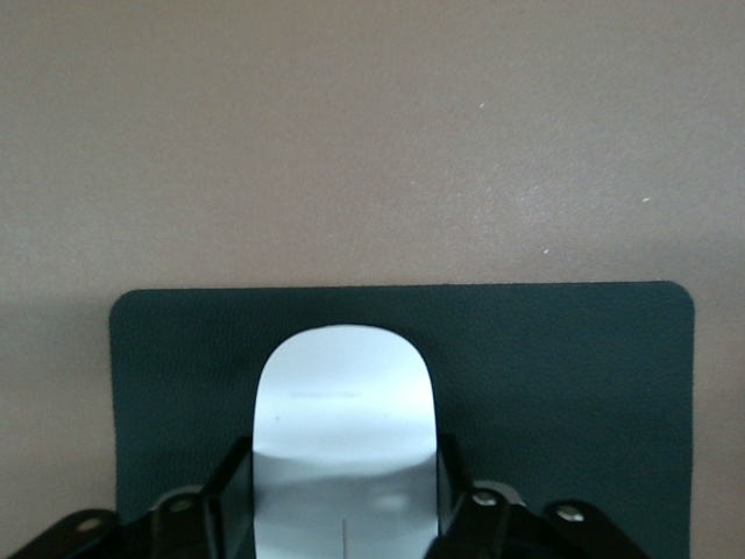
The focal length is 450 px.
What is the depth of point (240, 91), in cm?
15.1
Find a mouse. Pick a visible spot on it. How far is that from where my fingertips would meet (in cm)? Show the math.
Where the fingertips would meet: pixel (347, 455), depth ≈ 16.4 cm
Mouse: pixel (346, 432), depth ≈ 14.0 cm
Forward = object depth - fingertip depth = 14.0 - 16.4 = -2.4 cm
Right of the fingertips ≈ 0.1 cm
Down from the fingertips ≈ -1.6 cm
Straight-line distance = √(forward² + right² + down²) = √((-2.4)² + 0.1² + (-1.6)²) = 2.9 cm
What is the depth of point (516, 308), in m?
0.158
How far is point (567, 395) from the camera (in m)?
0.160
